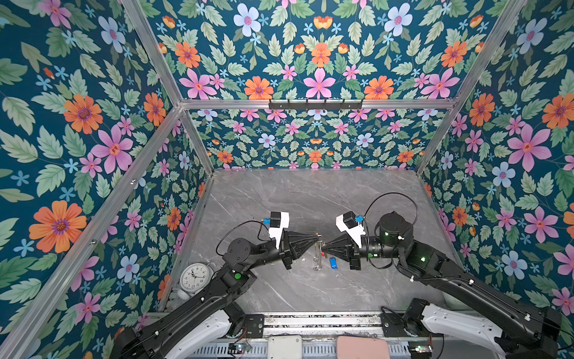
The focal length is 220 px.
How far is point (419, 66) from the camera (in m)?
0.84
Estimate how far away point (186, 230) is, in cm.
104.4
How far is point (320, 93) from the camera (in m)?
0.93
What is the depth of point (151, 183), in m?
0.82
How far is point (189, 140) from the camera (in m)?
1.07
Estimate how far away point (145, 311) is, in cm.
77.7
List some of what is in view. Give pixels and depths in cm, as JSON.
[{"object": "white plastic box", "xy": [277, 345], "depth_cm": 70.5}, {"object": "pink plastic box", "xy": [345, 345], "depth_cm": 70.2}]
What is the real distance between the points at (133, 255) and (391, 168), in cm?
125.1
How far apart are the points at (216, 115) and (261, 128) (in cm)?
20.9
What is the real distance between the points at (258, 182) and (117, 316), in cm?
74.1
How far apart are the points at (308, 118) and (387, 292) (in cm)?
80.7
